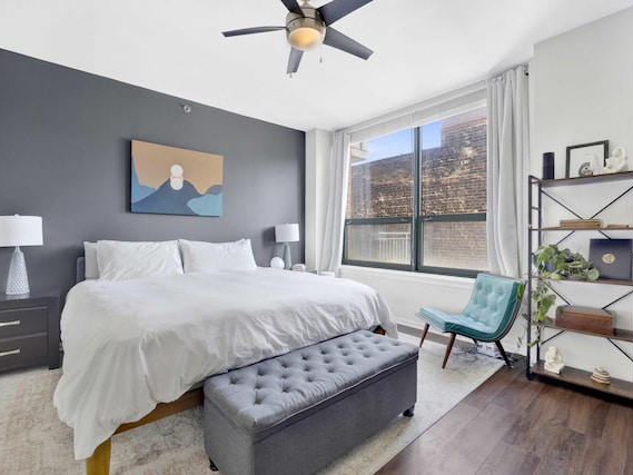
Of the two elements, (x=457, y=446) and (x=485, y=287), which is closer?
(x=457, y=446)

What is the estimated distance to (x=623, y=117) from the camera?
7.58ft

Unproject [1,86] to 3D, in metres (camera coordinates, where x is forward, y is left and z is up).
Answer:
(2.69, 2.80, 1.34)

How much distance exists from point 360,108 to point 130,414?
12.7ft

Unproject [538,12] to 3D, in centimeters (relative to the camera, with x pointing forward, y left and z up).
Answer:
(231, -161, 163)

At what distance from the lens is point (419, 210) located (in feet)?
13.1

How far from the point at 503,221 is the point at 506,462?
2113 millimetres

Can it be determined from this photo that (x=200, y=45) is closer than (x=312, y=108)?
Yes

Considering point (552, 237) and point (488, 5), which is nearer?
point (488, 5)

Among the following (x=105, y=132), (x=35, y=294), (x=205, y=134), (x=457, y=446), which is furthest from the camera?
(x=205, y=134)

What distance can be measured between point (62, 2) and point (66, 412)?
265cm

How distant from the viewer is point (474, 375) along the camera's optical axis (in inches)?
101

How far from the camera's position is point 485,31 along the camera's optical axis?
8.22 feet

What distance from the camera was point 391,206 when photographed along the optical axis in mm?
4335

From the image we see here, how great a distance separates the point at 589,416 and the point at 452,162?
2.64 m

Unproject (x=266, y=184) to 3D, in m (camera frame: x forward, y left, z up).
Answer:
(4.52, 0.74, 0.78)

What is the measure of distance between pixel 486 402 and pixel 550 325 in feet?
2.66

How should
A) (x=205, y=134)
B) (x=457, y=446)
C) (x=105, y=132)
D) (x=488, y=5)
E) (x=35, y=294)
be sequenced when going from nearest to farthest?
(x=457, y=446) < (x=488, y=5) < (x=35, y=294) < (x=105, y=132) < (x=205, y=134)

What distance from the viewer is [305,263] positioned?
5012 mm

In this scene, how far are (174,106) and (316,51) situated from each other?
1.90 metres

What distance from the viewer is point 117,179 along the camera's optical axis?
3291 millimetres

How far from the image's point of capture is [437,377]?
2518 mm

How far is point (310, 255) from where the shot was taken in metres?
4.93
